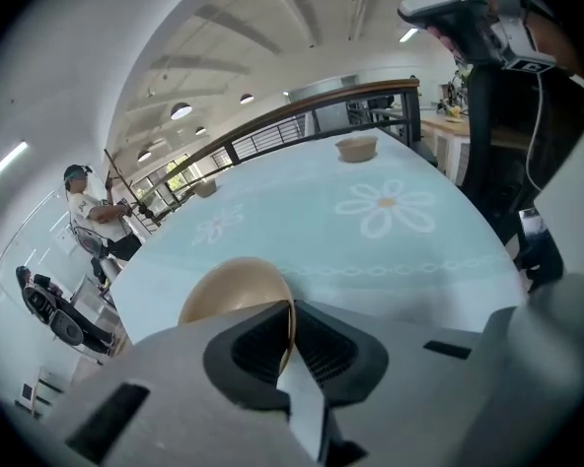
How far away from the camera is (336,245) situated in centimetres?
18.4

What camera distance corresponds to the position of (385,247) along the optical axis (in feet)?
0.515

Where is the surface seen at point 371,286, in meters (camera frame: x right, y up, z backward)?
(0.078, -0.052, -0.133)

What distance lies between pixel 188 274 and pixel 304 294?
0.221m

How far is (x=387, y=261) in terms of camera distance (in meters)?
0.144

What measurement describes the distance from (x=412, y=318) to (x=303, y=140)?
40.40 inches

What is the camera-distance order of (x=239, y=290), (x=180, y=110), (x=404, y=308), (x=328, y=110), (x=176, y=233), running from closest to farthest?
(x=404, y=308) < (x=239, y=290) < (x=176, y=233) < (x=180, y=110) < (x=328, y=110)

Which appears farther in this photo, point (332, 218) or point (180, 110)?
point (180, 110)

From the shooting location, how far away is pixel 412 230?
159mm

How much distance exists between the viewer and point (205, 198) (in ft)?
1.895

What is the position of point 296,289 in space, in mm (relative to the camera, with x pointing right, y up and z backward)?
(5, -61, -158)

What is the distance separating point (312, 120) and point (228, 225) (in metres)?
5.906

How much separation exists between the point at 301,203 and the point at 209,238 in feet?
0.704

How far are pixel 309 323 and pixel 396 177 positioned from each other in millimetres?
304

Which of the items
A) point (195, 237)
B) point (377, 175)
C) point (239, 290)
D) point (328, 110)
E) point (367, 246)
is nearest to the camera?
point (239, 290)

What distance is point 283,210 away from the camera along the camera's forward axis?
288mm

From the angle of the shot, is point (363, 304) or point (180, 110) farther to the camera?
point (180, 110)

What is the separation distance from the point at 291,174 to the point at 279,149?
2.190 feet

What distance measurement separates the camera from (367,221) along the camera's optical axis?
0.643 ft

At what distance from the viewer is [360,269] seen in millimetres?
150

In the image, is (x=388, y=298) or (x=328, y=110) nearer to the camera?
(x=388, y=298)

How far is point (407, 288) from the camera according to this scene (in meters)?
0.117

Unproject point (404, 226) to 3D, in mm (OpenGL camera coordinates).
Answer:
(146, 9, -167)
